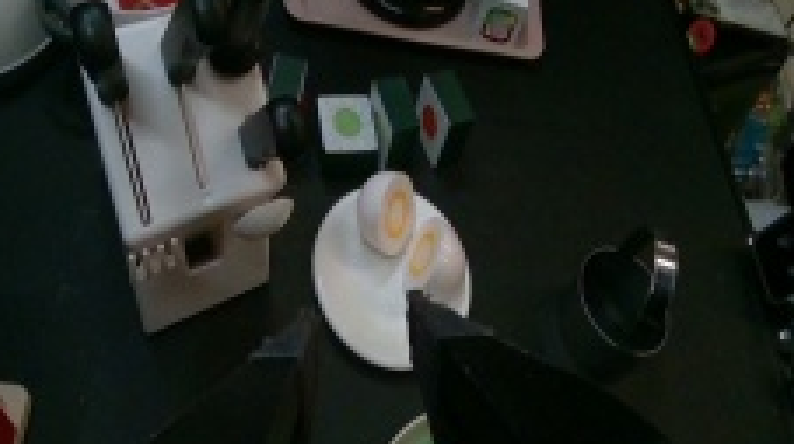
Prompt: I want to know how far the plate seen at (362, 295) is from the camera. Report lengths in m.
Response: roughly 0.337 metres

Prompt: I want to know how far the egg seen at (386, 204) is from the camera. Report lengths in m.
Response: roughly 0.332 metres

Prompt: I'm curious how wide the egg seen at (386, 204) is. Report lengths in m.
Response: roughly 0.036 metres

